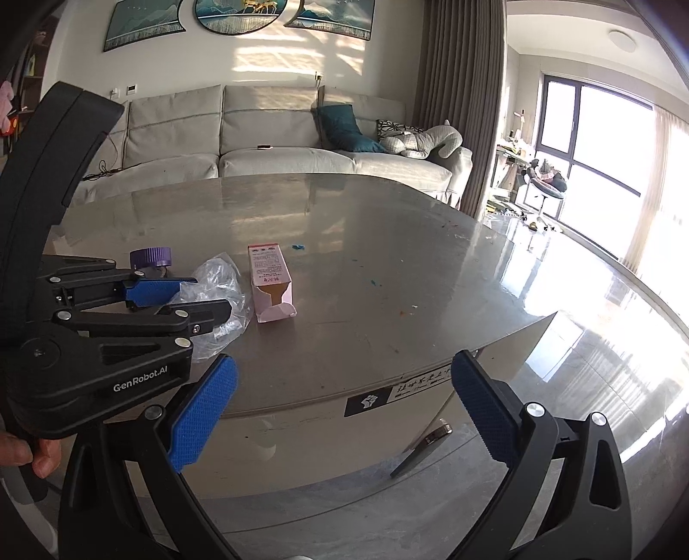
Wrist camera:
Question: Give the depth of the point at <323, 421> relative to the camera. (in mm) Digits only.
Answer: 171

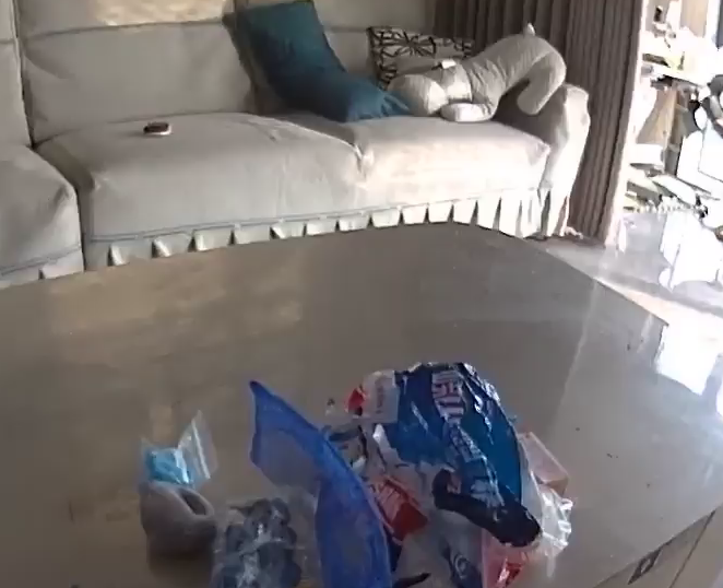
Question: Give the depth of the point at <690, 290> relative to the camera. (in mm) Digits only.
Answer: 2293

